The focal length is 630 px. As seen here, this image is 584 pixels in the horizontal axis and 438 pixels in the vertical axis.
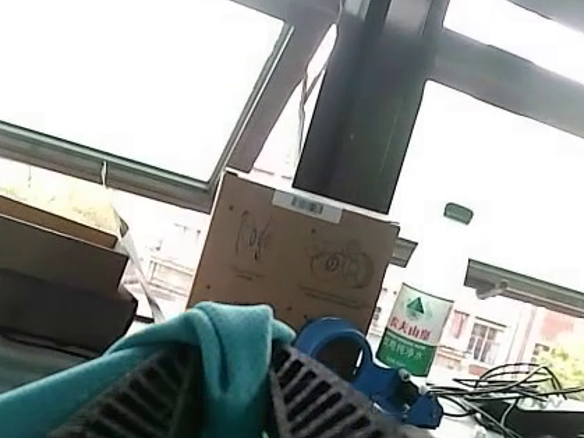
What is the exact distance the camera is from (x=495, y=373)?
31.34 inches

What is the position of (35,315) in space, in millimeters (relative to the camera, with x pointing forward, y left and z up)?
(537, 222, -84)

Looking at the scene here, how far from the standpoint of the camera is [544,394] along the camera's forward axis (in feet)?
2.558

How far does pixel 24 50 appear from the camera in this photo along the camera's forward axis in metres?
0.764

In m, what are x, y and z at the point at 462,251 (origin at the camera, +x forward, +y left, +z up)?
(0.707, -0.187, -0.036)

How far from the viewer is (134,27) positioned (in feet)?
2.430

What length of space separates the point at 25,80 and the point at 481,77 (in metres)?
0.552

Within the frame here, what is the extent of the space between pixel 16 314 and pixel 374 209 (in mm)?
384

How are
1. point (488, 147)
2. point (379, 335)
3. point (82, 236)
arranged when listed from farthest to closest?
point (488, 147)
point (379, 335)
point (82, 236)

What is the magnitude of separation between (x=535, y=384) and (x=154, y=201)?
562 mm

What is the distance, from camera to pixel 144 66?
781mm

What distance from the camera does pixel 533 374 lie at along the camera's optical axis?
804 mm

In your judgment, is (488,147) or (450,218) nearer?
(450,218)

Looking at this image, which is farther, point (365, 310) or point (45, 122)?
point (45, 122)

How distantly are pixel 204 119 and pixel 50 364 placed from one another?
42.7cm

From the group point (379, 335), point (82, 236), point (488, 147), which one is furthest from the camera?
point (488, 147)

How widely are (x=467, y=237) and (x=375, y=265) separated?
135 millimetres

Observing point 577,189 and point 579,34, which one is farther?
point 577,189

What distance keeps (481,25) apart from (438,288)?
283mm

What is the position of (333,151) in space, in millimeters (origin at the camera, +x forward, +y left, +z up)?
(696, -45, 74)

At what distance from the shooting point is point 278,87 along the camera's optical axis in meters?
0.765

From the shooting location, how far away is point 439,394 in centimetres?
71.6

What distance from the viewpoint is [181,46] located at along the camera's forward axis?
76.2 centimetres
